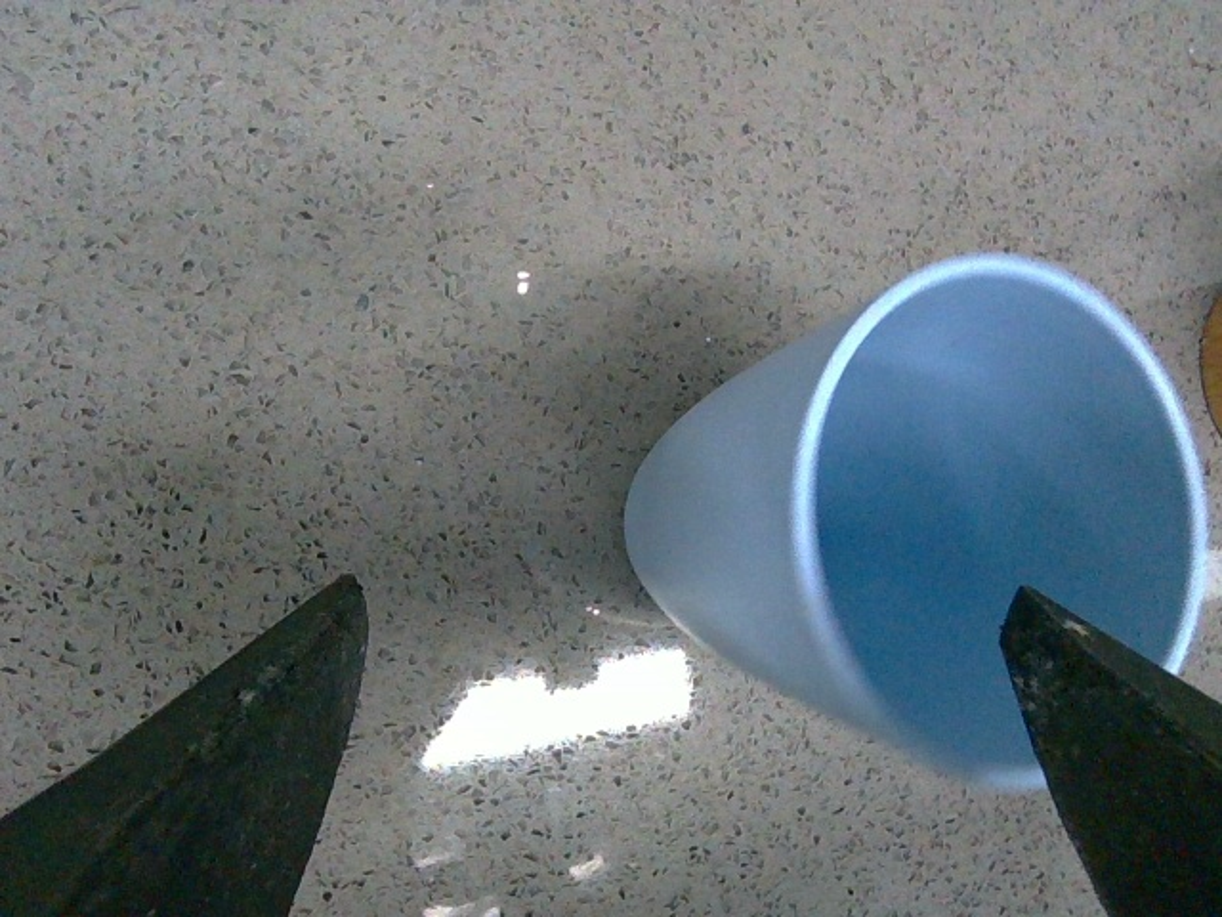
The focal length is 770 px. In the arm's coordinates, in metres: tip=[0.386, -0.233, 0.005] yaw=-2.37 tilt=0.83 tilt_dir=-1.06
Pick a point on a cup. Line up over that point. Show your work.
Cup: at (969, 440)
Where the gripper would land: (533, 653)
Gap right in the picture ≈ 0.074 m
Gap up in the picture ≈ 0.041 m
Picture right, in the arm's axes = (cos(yaw), sin(yaw)) = (cos(-2.37), sin(-2.37)) = (-0.717, -0.697)
Picture up, in the arm's axes = (-sin(yaw), cos(yaw)) = (0.697, -0.717)
Move = gap right * picture right + gap up * picture up = 0.074 * (-0.717, -0.697) + 0.041 * (0.697, -0.717) = (-0.024, -0.081) m
Goal = tip + move = (0.386, -0.233) + (-0.024, -0.081) = (0.362, -0.314) m
Distance to move = sqrt((-0.024)^2 + (-0.081)^2) = 0.084 m
Lined up before moving (within 0.02 m)? 0.084 >= 0.02, so no
